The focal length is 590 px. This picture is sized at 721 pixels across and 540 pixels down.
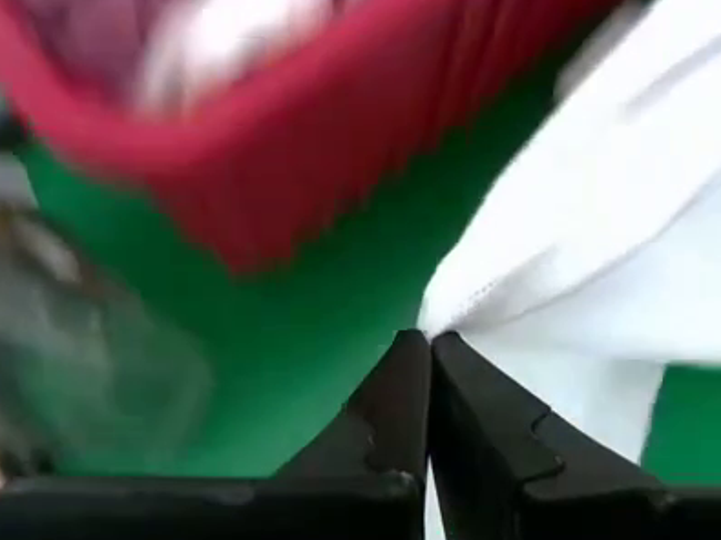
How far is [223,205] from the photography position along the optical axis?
24.5cm

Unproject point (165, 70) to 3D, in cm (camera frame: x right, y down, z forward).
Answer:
(-6.4, -6.5, 19.0)

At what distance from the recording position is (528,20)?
0.312m

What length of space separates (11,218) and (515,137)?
32.3 centimetres

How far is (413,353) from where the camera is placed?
0.093 metres

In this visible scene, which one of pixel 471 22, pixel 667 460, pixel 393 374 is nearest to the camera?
pixel 393 374

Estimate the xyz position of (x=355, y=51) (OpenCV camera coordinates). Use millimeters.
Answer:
(-2, -73, 196)

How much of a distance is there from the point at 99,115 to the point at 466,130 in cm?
28.7

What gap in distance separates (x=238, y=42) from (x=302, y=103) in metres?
0.028

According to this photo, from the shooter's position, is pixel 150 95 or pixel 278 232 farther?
pixel 278 232

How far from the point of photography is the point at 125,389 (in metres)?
0.299

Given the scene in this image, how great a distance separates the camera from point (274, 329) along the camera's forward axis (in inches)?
14.42

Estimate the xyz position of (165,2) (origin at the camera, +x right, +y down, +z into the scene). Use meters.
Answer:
(-0.066, -0.090, 0.196)

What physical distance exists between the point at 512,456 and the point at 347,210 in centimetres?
32.9

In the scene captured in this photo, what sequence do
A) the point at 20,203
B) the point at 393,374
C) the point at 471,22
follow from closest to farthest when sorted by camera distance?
the point at 393,374 → the point at 20,203 → the point at 471,22

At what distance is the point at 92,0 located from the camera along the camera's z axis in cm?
19.3

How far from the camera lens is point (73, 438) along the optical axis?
298 millimetres

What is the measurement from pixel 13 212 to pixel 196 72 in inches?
2.83

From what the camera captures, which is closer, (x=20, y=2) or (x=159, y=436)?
(x=20, y=2)

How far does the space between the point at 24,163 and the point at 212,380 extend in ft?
0.714

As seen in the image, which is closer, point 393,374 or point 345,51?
point 393,374

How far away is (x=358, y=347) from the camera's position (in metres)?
0.361

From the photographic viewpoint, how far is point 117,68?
18.9cm
